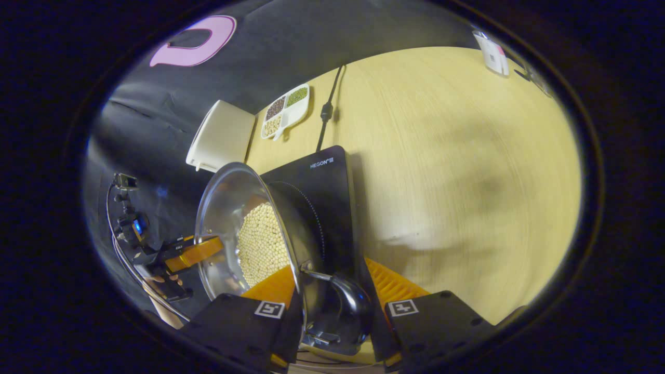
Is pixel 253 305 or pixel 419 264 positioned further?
pixel 419 264

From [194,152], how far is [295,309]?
43.7 cm

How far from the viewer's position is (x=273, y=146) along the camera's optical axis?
36.9 cm

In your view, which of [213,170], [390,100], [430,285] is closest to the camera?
[430,285]

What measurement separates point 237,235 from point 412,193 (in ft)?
1.015

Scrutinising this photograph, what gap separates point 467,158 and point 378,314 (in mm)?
209

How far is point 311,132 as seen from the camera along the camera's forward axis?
308mm

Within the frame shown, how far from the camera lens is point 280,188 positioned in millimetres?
237

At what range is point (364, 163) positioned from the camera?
0.235 m

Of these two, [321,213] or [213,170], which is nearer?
[321,213]

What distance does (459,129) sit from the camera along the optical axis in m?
0.165

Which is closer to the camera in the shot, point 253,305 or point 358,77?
point 253,305

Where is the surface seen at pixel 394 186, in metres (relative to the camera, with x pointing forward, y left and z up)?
(0.205, -0.078, 0.006)

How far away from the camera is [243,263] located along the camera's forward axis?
253mm

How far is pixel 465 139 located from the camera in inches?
6.25

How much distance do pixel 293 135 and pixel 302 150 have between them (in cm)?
6.1

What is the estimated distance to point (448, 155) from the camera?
0.559 feet

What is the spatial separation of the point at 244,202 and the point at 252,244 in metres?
0.085

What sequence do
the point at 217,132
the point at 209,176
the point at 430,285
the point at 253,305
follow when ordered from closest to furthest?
the point at 253,305, the point at 430,285, the point at 217,132, the point at 209,176

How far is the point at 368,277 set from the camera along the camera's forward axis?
109mm

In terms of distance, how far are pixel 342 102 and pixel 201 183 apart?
696 mm

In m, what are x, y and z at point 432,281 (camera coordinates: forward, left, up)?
(0.146, -0.119, -0.124)

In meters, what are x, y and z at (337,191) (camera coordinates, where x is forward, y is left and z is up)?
(0.189, -0.004, -0.001)
